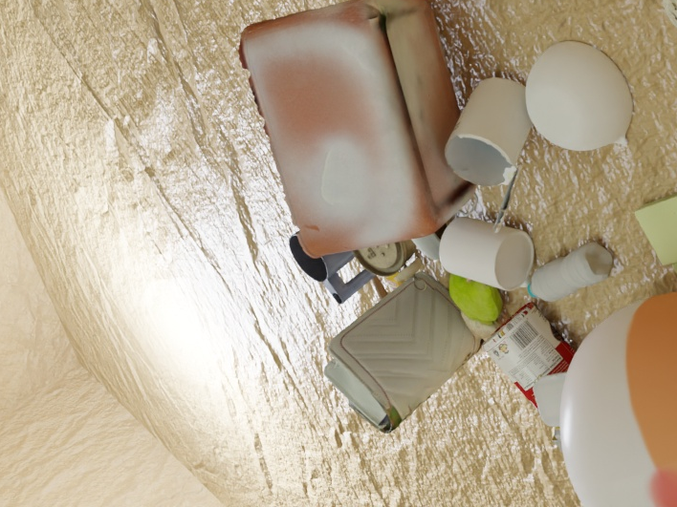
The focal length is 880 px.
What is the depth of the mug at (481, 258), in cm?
108.1
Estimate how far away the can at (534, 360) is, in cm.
110.1
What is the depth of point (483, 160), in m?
0.86
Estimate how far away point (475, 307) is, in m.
1.15
